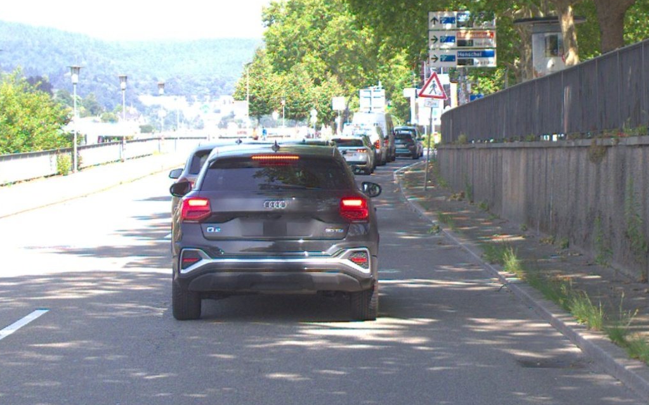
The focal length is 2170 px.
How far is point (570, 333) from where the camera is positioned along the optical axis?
17.7m

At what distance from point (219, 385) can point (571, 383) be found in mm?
2279

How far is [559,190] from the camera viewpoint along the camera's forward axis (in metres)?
32.5

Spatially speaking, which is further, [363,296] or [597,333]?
[363,296]

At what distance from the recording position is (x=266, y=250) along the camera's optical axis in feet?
58.8

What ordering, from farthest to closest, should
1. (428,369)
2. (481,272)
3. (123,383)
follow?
1. (481,272)
2. (428,369)
3. (123,383)

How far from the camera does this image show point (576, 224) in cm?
2988

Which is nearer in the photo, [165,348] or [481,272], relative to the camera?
[165,348]

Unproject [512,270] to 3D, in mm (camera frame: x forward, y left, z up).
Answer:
(24780, -2147, -777)

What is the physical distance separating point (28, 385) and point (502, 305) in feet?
25.5

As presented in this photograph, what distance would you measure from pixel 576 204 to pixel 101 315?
11.8m

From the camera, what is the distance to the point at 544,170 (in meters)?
35.1

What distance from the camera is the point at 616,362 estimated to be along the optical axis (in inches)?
598

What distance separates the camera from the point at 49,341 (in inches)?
659

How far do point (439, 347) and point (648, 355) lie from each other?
101 inches

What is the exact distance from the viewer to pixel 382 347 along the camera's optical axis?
1662 cm

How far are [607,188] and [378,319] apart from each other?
8.83 m

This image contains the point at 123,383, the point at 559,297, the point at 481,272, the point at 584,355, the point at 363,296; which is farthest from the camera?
the point at 481,272

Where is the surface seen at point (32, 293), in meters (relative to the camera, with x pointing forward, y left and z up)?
(22.12, 2.97, -0.92)

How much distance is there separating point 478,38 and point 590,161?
40.0m

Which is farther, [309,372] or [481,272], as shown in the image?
[481,272]

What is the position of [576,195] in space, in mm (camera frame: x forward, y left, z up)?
(29966, -3483, 93)

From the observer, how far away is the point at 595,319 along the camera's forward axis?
1741 centimetres
